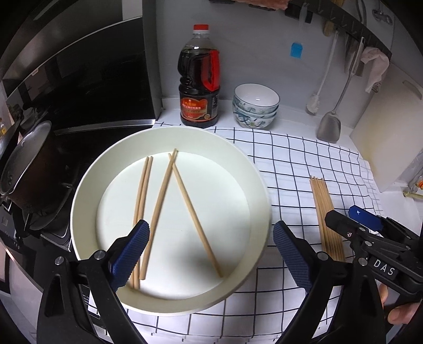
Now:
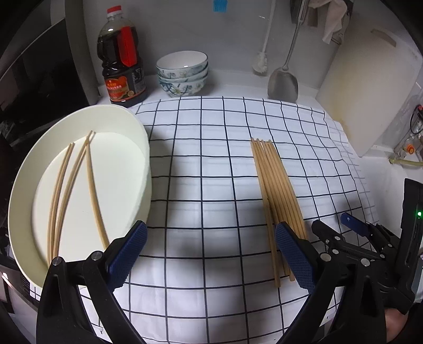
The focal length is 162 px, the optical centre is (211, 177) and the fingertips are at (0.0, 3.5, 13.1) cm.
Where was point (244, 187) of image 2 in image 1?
[307, 215]
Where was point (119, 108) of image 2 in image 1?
[214, 135]
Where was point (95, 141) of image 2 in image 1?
[179, 160]
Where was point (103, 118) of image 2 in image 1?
[193, 140]
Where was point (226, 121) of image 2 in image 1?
[291, 158]
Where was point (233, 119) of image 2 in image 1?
[296, 157]
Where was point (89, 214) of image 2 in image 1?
[190, 230]
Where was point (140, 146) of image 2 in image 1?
[237, 175]
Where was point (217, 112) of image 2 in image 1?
[285, 149]
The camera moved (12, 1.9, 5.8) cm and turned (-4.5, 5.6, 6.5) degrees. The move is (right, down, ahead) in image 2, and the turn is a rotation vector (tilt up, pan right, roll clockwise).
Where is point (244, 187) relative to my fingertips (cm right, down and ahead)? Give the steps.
Same point in image 1: (307, 215)
Lens distortion: too large to triangulate
Depth: about 23.8 cm
Right of the camera = (x - centre x) * depth / focal length = (244 - 211) * 23.8 / 162 = 4.8 cm
Down from the camera = (y - centre y) * depth / focal length = (187 - 177) * 23.8 / 162 = 1.5 cm
Offset = (right, down, depth) - fingertips = (4.8, 1.5, 23.8) - (0.0, 3.5, 13.1) = (4.8, -2.0, 10.7) cm
Between the fingers? no
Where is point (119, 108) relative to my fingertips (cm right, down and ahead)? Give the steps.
Same point in image 1: (214, 135)
Lens distortion: too large to triangulate
Depth: about 20.0 cm
Right of the camera: about -13.9 cm
Down from the camera: about -10.3 cm
Offset = (right, down, depth) - fingertips = (-13.9, -10.3, 20.0) - (0.0, 3.5, 13.1) = (-13.9, -13.8, 6.9) cm
Between the fingers? no
